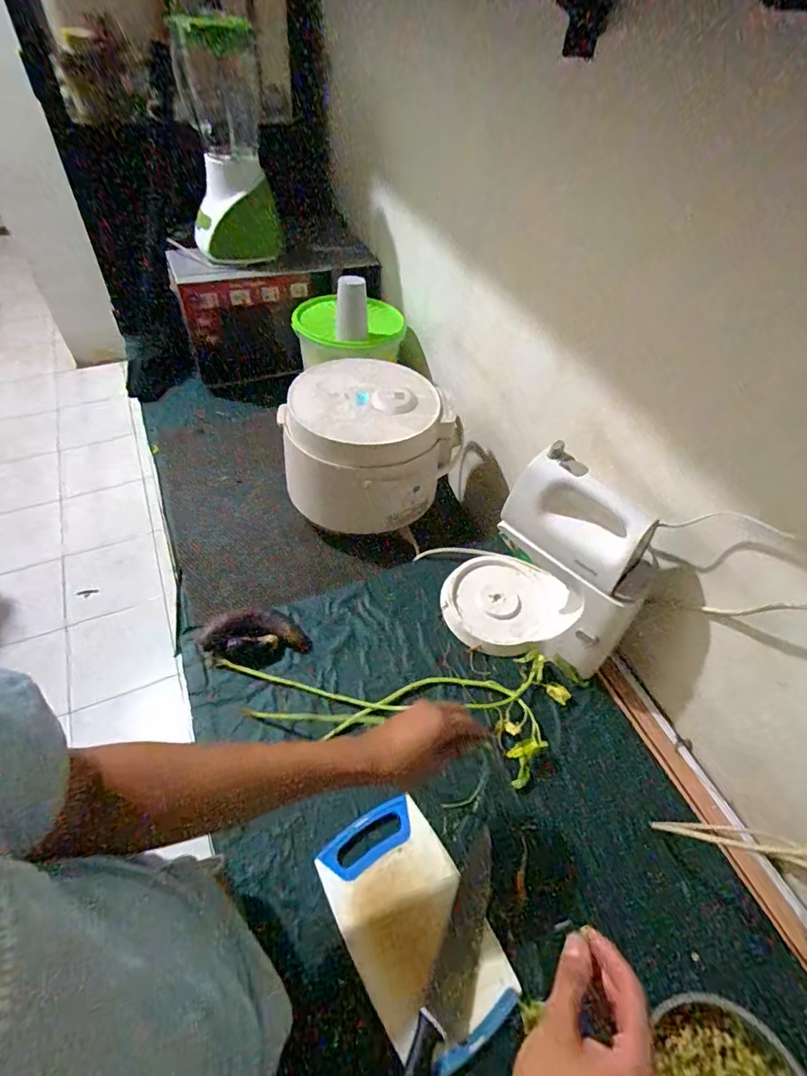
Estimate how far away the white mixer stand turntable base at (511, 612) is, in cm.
81.2
